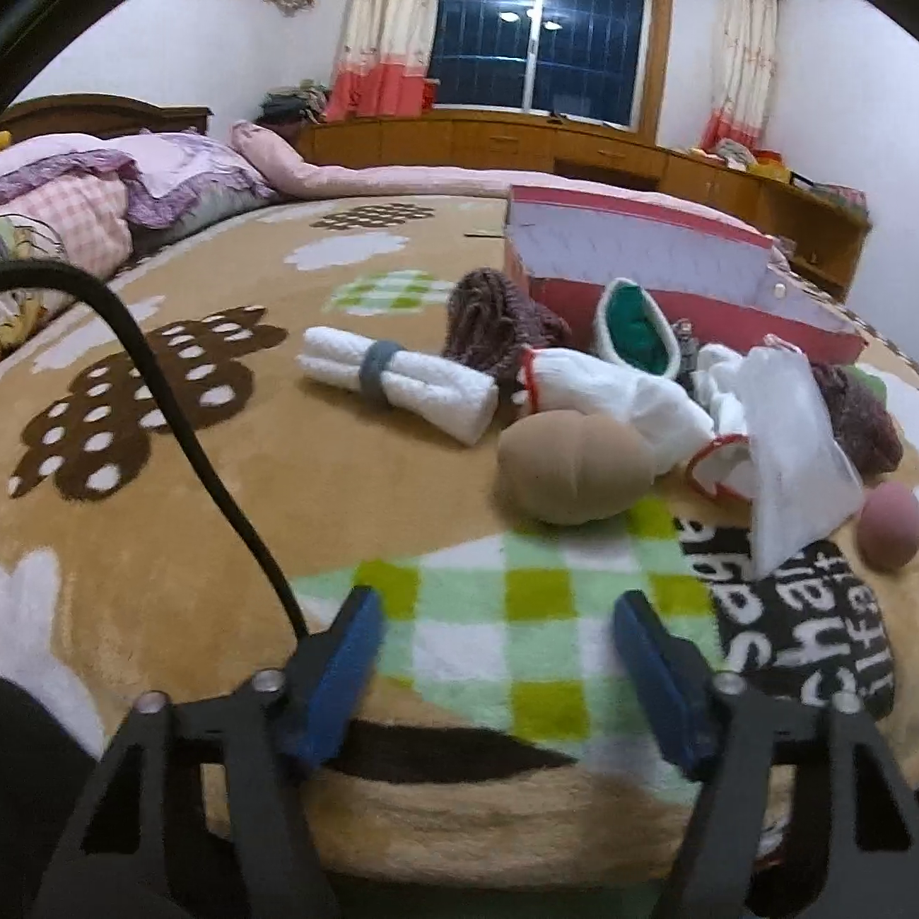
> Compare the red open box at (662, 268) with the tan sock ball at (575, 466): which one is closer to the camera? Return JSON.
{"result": "tan sock ball"}
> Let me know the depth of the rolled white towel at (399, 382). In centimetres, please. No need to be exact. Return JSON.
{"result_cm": 18}
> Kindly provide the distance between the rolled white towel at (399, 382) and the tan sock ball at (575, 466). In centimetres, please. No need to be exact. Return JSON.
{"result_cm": 9}
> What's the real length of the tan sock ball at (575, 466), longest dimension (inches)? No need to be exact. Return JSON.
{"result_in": 2}
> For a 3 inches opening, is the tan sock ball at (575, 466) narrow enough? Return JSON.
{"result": true}
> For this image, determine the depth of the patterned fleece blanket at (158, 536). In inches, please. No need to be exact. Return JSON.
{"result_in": 5}
